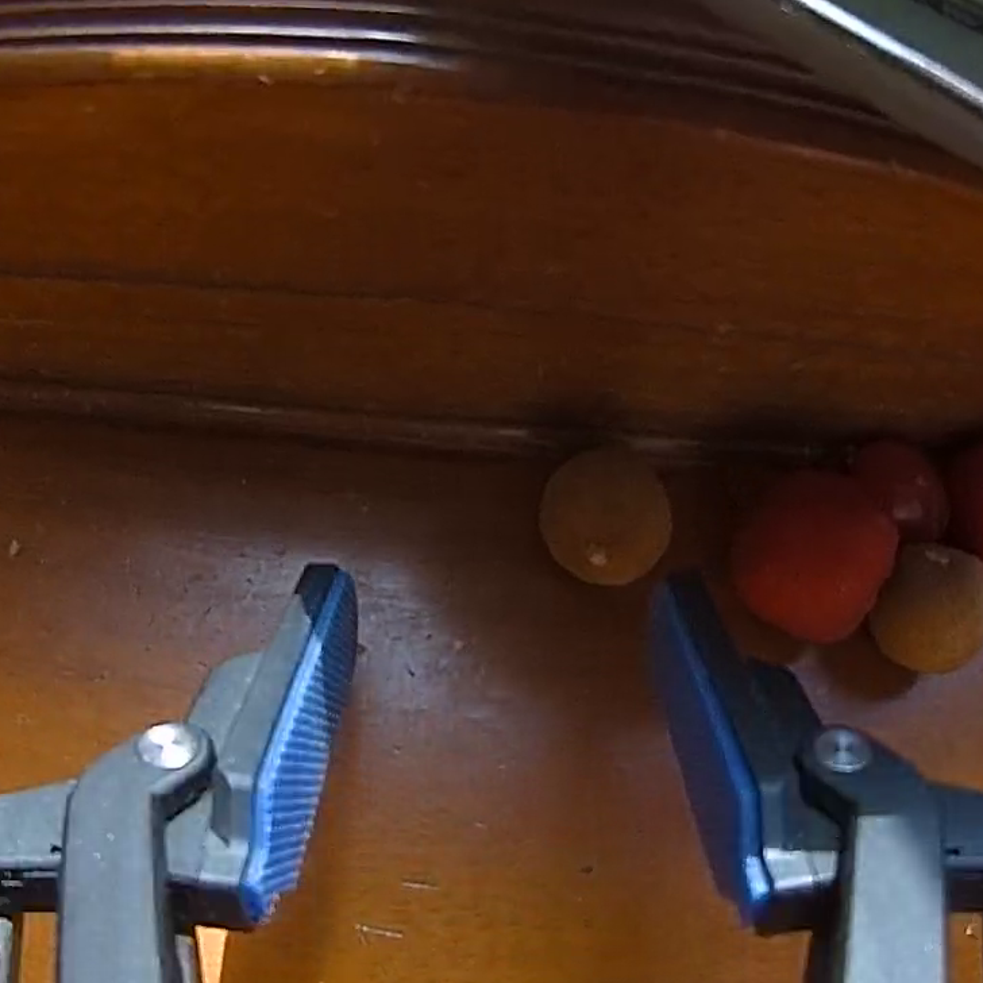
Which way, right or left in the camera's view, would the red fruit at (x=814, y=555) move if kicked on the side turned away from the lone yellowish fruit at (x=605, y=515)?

left

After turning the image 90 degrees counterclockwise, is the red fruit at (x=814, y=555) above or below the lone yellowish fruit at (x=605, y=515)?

above

